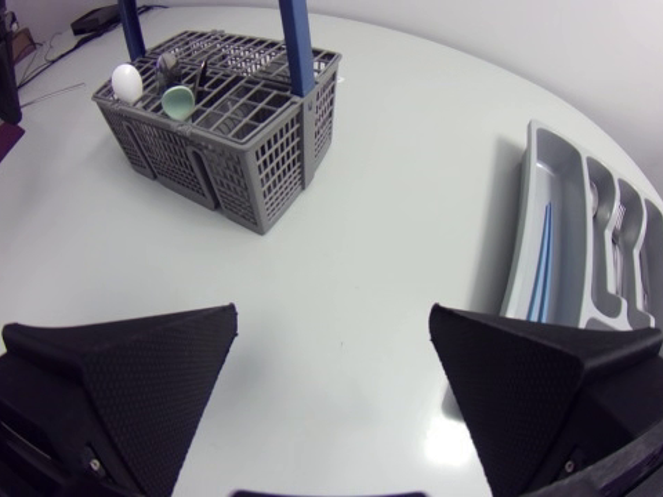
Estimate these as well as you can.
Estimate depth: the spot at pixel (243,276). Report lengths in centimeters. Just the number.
27.3
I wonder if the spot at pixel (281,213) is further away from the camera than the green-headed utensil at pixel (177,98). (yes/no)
Yes
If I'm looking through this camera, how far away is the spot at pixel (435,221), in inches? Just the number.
12.2
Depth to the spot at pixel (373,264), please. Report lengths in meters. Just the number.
0.284
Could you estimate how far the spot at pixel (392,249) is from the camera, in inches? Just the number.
11.5
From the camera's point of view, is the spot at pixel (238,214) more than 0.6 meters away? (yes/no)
No
